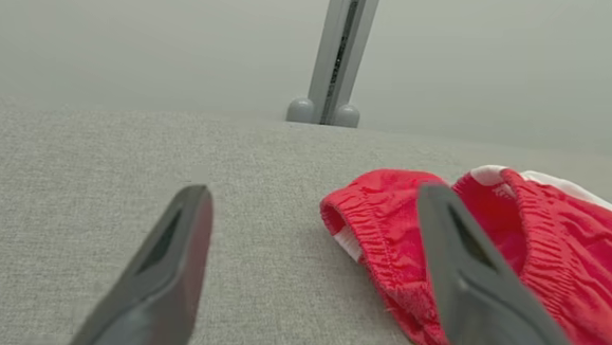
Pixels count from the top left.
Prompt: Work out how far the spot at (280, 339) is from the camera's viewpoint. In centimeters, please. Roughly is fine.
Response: About 22 centimeters.

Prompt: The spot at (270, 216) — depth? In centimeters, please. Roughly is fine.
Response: It's about 30 centimeters away.

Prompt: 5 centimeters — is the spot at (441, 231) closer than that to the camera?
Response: no

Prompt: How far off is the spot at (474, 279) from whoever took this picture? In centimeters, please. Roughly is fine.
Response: 8 centimeters from the camera.

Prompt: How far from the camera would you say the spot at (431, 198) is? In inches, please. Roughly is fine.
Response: Roughly 4 inches.

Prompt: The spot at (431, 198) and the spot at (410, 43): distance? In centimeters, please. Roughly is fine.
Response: It comes to 69 centimeters.

